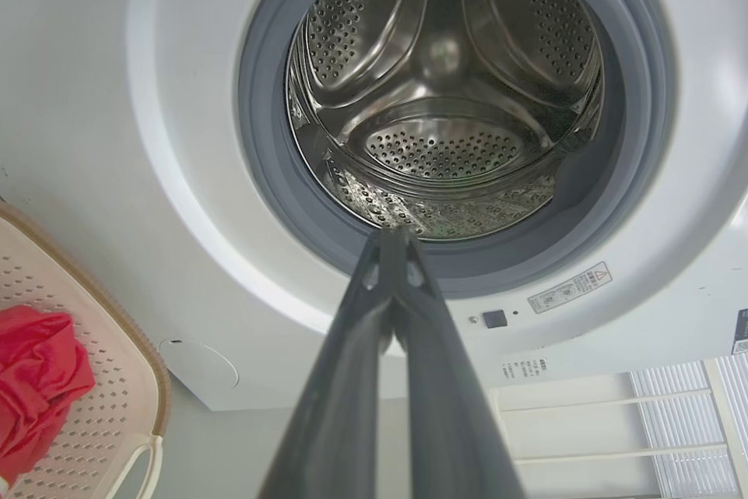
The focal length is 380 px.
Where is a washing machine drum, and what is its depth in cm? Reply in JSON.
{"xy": [453, 135], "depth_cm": 73.0}
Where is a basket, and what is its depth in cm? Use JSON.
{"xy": [7, 262], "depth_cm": 32.4}
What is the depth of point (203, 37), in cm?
29.2
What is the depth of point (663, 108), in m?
0.278
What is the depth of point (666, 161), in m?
0.300
